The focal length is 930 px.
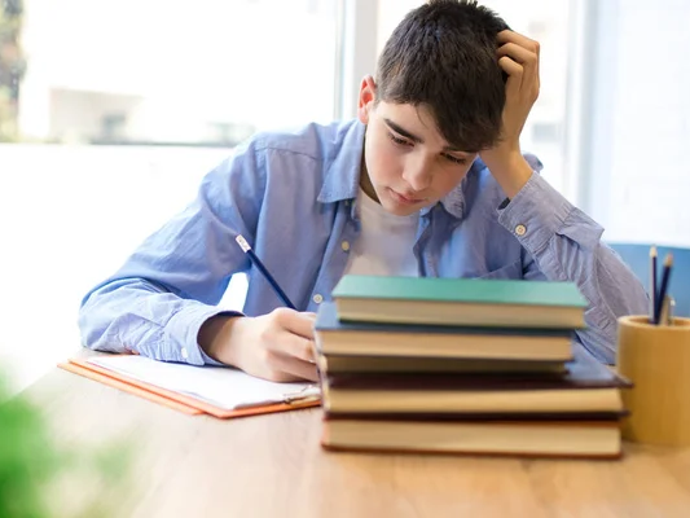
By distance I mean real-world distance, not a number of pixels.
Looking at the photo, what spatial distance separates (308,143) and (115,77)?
3.28 ft

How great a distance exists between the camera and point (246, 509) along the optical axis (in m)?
0.66

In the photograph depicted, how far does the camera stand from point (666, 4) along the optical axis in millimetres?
2427

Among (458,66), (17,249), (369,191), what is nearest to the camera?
(458,66)

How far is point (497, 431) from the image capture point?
79 cm

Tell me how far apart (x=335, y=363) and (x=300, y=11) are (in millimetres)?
1854

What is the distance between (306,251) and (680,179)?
1318 millimetres

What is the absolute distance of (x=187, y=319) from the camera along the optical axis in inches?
43.9

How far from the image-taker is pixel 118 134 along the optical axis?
2385mm

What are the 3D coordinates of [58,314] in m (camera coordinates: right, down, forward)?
(-0.72, 0.14, 2.33)

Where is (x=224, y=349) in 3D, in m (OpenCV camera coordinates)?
(-0.14, 0.10, 1.08)

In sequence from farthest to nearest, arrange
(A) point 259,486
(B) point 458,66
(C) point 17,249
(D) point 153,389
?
(C) point 17,249 → (B) point 458,66 → (D) point 153,389 → (A) point 259,486

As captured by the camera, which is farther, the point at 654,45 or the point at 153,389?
the point at 654,45

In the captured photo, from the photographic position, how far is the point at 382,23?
2452mm

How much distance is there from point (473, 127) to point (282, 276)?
16.7 inches

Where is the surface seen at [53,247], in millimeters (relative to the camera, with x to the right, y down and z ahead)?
(-733, -28, 2343)

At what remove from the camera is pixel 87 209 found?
2.36 metres

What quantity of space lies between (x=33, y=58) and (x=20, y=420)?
2.25 metres

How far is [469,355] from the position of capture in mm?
776

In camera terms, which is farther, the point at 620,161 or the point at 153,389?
the point at 620,161

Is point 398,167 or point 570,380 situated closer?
point 570,380

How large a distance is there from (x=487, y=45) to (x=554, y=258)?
317 millimetres

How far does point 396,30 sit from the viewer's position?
1.35 m
